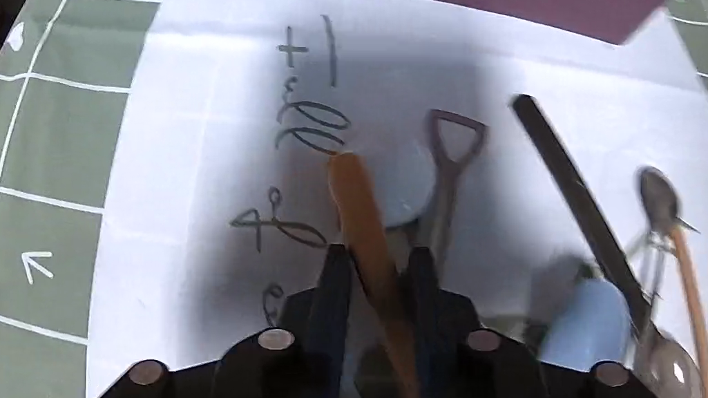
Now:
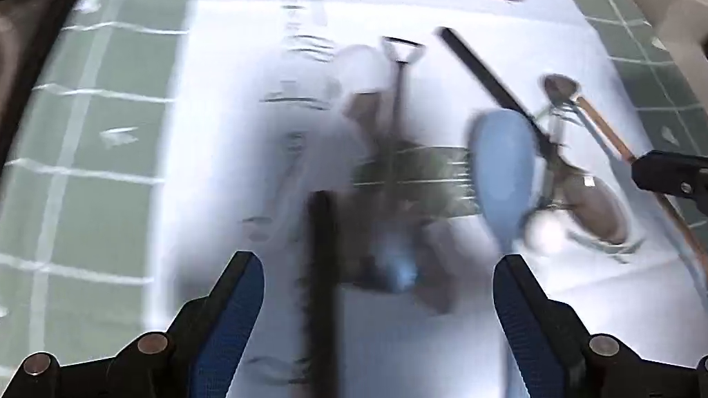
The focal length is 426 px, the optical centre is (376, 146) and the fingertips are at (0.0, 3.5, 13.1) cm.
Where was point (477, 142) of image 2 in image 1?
[553, 314]
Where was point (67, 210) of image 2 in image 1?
out of view
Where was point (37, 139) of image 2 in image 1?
out of view
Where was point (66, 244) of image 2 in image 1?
out of view
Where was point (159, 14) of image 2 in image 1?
[101, 58]
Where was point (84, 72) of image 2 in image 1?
out of view
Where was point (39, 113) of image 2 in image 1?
out of view
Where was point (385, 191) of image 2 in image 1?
[403, 393]
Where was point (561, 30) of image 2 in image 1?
[669, 98]
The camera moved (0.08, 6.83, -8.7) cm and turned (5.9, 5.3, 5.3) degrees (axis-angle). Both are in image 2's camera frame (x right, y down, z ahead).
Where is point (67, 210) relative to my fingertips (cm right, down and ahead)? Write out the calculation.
Match in image 1: out of view, so can't triangulate
Depth: about 15.1 cm
Right of the camera: about -13.7 cm
Down from the camera: about 2.8 cm
From the fingertips = (right, down, depth) - fingertips = (-13.7, 2.8, 15.1) - (0.0, 3.5, 13.1) = (-13.7, -0.7, 2.0) cm
Between the fingers? no
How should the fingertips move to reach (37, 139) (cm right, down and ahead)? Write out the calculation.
Match in image 1: out of view, so can't triangulate
Depth: about 15.8 cm
Right of the camera: about -16.4 cm
Down from the camera: about -0.3 cm
From the fingertips = (right, down, depth) - fingertips = (-16.4, -0.3, 15.8) - (0.0, 3.5, 13.1) = (-16.4, -3.8, 2.7) cm
Between the fingers? no
